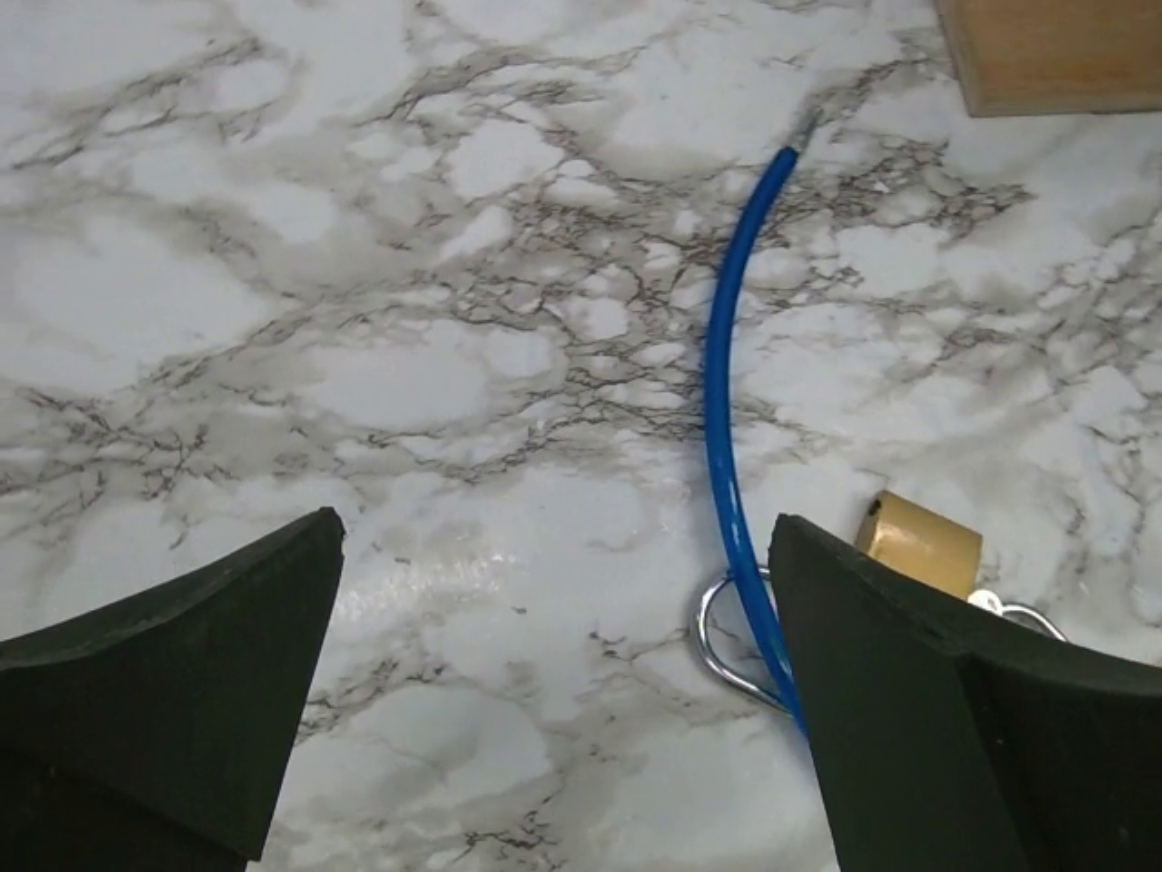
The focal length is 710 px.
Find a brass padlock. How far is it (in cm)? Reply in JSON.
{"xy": [914, 540], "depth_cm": 31.2}
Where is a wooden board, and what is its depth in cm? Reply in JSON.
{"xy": [1030, 55], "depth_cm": 39.9}
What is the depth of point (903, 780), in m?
0.090
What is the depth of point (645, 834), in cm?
28.8
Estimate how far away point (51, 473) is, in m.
0.291
